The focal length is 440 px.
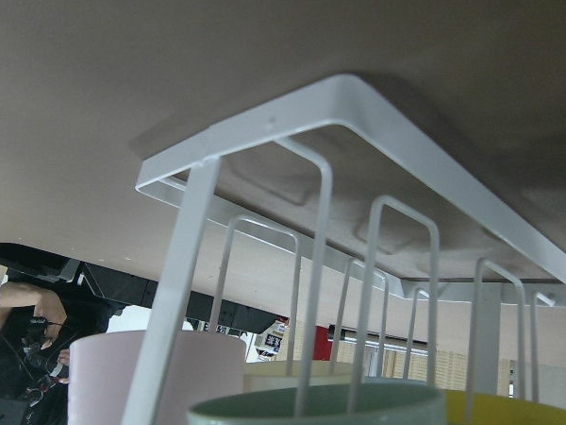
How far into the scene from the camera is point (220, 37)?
11.4cm

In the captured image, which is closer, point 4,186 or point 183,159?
point 183,159

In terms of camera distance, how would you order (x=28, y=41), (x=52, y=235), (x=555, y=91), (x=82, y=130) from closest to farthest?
(x=555, y=91), (x=28, y=41), (x=82, y=130), (x=52, y=235)

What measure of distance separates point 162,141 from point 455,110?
0.116 m

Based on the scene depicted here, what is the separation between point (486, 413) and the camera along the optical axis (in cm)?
20.0

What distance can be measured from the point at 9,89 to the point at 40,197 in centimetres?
19.3

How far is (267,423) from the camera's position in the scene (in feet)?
0.355

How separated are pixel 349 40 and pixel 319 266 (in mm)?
68

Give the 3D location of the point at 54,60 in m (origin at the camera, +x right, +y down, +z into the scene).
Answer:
(-0.074, -0.049, 0.142)

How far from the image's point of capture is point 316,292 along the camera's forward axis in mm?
139

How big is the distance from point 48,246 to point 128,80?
54.2 centimetres

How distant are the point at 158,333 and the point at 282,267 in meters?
0.266

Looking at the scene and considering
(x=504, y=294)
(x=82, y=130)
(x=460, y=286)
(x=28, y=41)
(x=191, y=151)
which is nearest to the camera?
(x=28, y=41)

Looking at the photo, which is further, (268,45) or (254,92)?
(254,92)

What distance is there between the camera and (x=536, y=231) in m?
0.190

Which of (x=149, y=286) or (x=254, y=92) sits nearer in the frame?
(x=254, y=92)

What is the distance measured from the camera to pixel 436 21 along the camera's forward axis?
94mm

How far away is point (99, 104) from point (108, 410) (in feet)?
0.371

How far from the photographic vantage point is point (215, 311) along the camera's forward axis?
0.663ft

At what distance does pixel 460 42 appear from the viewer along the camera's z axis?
9.9 cm

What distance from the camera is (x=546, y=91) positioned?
10.7 cm

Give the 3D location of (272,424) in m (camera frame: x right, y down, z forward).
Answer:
(-0.003, 0.052, 0.108)

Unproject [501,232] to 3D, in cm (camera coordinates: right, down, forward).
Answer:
(8.4, 0.8, 16.9)
